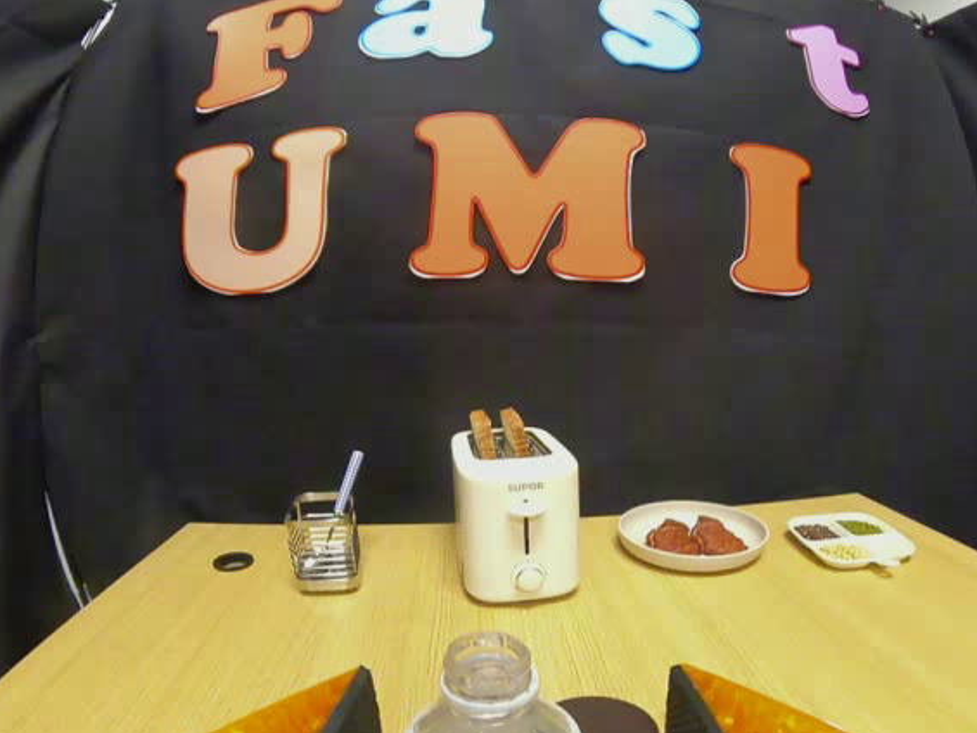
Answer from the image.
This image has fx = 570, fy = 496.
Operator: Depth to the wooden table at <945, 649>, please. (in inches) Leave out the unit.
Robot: 15.0
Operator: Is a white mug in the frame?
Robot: no
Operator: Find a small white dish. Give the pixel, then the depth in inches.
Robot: <848, 543>, 24.0 inches
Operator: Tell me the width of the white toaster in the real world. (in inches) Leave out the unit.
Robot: 4.2
